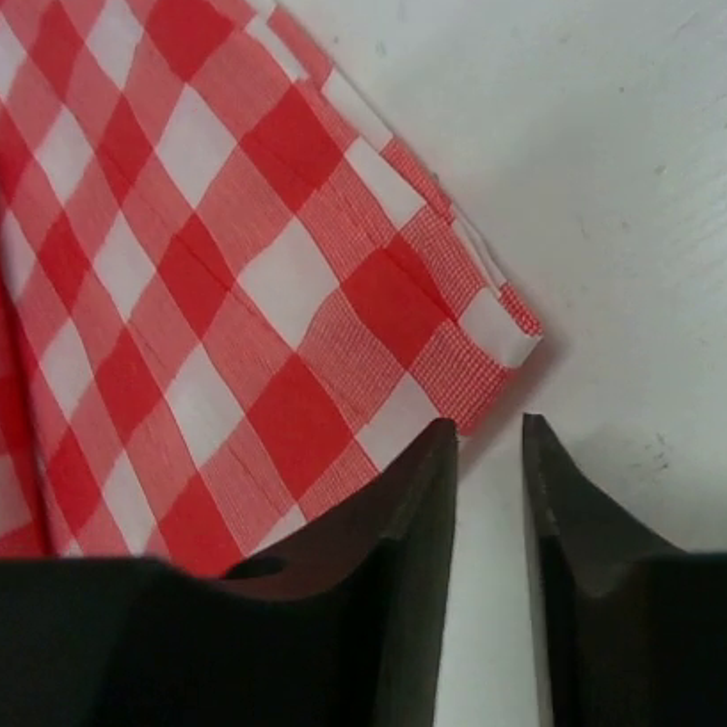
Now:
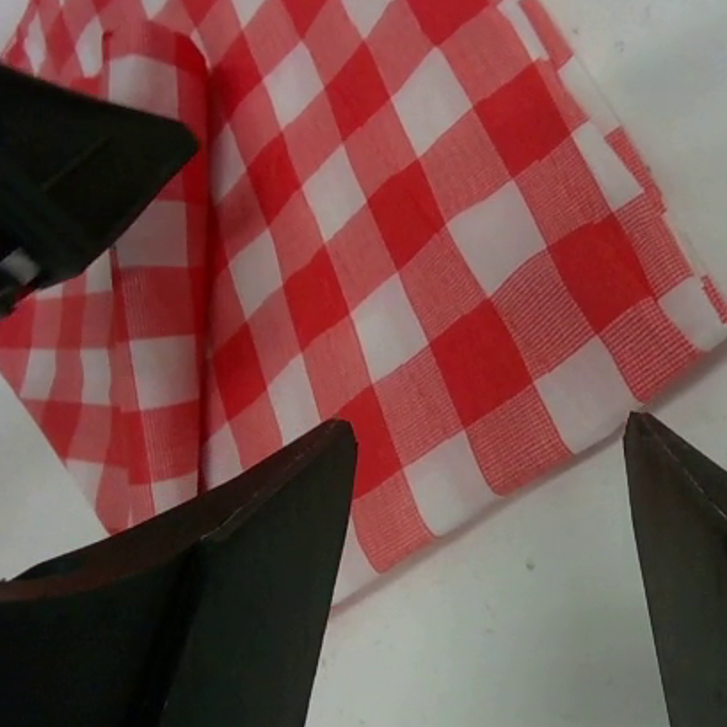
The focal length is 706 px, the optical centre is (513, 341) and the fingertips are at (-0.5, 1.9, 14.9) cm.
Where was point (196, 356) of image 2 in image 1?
[17, 475]
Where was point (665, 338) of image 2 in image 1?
[471, 362]
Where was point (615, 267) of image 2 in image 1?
[411, 292]
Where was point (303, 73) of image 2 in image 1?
[71, 140]
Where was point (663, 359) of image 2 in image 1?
[474, 386]
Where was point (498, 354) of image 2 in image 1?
[315, 412]
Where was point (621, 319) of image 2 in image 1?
[426, 349]
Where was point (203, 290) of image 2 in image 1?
[14, 401]
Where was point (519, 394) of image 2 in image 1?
[343, 452]
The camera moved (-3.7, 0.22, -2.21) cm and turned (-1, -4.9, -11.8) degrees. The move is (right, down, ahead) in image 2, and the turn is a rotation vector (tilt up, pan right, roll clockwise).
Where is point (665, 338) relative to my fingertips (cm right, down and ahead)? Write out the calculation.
In image 1: (471, 362)
Lens distortion: small
Without the rotation = (471, 362) rotated by (1, 4.9, 11.8) degrees = (529, 347)
Shift in x = 529 - 665 = -136 px
Pixels from centre = 529 - 513 = 16 px
Depth = (focal length * move right - pixels from centre * move ahead) / shift = (706 * (-3.7) - 16 * (-2.21)) / (-136) = (-2612.2 - (-35.36)) / (-136) = -2576.84 / (-136) = 18.9 cm
Right of the camera = (x - centre x) * depth / focal length = (665 - 513) * 18.9 / 706 = 4.1 cm
Down from the camera = (y - centre y) * depth / focal length = (338 - 341) * 18.9 / 706 = -0.1 cm
From the fingertips = (right, down, depth) - fingertips = (4.1, -0.1, 18.9) - (-0.5, 1.9, 14.9) = (4.6, -2.0, 4.0) cm
Between the fingers? no
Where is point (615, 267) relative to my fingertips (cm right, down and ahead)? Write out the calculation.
In image 1: (411, 292)
Lens distortion: small
Without the rotation = (411, 292) rotated by (1, 4.9, 11.8) degrees = (485, 267)
Shift in x = 485 - 615 = -130 px
Pixels from centre = 485 - 513 = -28 px
Depth = (focal length * move right - pixels from centre * move ahead) / shift = (706 * (-3.7) - (-28) * (-2.21)) / (-130) = (-2612.2 - 61.88) / (-130) = -2674.08 / (-130) = 20.6 cm
Right of the camera = (x - centre x) * depth / focal length = (615 - 513) * 20.6 / 706 = 3.0 cm
Down from the camera = (y - centre y) * depth / focal length = (267 - 341) * 20.6 / 706 = -2.2 cm
From the fingertips = (right, down, depth) - fingertips = (3.0, -2.2, 20.6) - (-0.5, 1.9, 14.9) = (3.5, -4.1, 5.7) cm
Between the fingers? no
